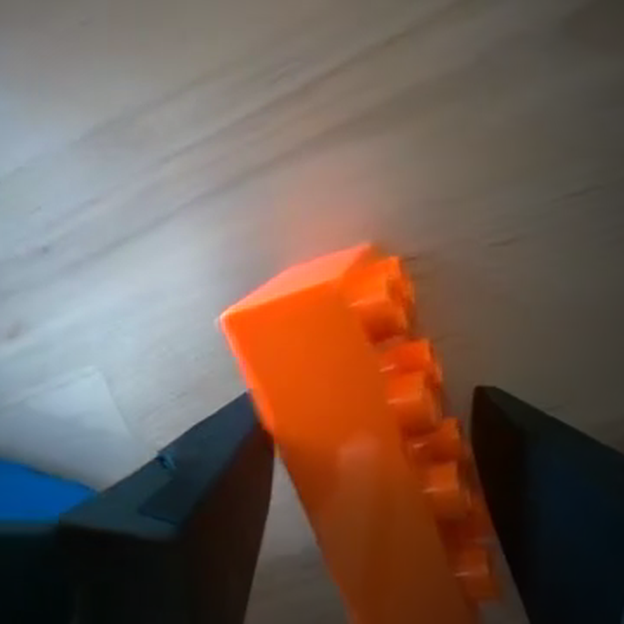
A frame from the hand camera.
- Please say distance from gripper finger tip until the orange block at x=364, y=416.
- 0.028 m
